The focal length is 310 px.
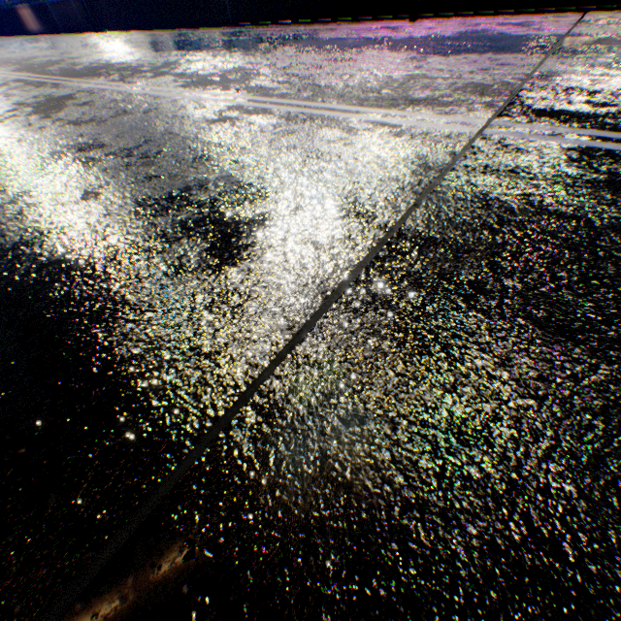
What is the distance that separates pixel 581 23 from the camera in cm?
586

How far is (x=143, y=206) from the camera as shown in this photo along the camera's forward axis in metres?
2.70

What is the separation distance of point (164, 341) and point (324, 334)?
851 millimetres

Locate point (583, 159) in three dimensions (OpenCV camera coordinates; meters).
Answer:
(2.18, -1.20, 2.47)

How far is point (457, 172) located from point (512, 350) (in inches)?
69.6

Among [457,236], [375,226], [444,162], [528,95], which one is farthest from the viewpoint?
[528,95]

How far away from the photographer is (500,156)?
265cm

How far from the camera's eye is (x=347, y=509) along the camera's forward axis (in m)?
1.06

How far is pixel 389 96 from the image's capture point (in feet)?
13.4

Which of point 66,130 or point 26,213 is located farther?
point 66,130

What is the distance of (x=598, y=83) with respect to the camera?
142 inches

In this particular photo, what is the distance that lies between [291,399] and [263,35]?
11716 mm

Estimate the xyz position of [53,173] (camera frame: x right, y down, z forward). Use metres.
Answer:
(-2.85, -1.52, 3.45)

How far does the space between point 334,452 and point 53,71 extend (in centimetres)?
1265

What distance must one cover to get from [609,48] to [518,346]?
6.15 meters

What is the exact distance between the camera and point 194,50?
28.0 feet

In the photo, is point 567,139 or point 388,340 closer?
point 388,340

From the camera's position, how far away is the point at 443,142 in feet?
9.71

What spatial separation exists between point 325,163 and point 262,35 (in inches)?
372

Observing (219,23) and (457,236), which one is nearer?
(457,236)

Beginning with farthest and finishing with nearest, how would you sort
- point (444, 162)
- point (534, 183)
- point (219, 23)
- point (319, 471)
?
point (219, 23) > point (444, 162) > point (534, 183) > point (319, 471)

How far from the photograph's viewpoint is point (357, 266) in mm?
1983

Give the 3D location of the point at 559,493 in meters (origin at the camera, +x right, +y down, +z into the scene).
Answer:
(0.83, 0.61, 1.03)
